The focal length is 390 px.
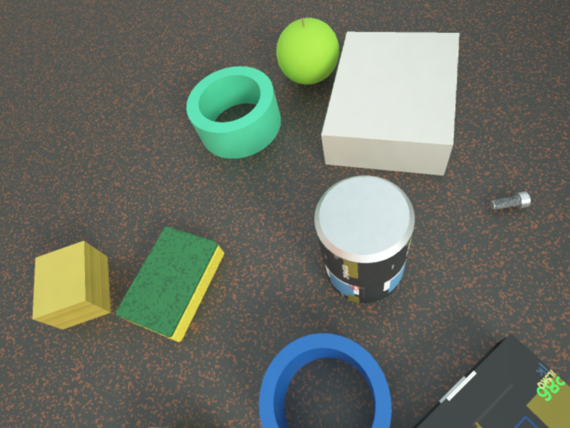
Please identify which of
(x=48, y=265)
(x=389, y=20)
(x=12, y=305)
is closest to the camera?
(x=48, y=265)

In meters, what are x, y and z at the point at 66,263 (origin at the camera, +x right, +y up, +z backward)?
(-0.219, -0.049, -0.396)

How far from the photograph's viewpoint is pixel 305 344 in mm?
311

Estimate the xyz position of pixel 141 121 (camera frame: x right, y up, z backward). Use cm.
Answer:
(-19.6, 12.7, -54.0)

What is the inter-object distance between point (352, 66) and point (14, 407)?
0.49m

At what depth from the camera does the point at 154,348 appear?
15.01 inches

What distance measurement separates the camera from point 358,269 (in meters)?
0.29

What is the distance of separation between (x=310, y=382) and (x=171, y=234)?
0.657 ft

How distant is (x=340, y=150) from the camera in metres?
0.42

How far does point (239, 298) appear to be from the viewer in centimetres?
39.1

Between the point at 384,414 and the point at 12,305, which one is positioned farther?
the point at 12,305

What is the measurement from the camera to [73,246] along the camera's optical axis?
405 millimetres

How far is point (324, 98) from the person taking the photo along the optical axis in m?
0.50

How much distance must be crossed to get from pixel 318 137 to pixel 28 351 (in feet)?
1.27

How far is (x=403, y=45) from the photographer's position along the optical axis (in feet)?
1.46

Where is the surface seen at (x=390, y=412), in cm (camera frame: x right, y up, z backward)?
(7.6, -14.2, -27.7)

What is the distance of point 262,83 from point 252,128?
0.06 metres

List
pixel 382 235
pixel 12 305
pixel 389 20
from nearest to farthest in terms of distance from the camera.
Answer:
pixel 382 235, pixel 12 305, pixel 389 20

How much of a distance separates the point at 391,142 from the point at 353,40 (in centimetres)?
15.7

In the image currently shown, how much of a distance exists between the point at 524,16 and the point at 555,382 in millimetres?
462

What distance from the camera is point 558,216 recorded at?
0.37 m
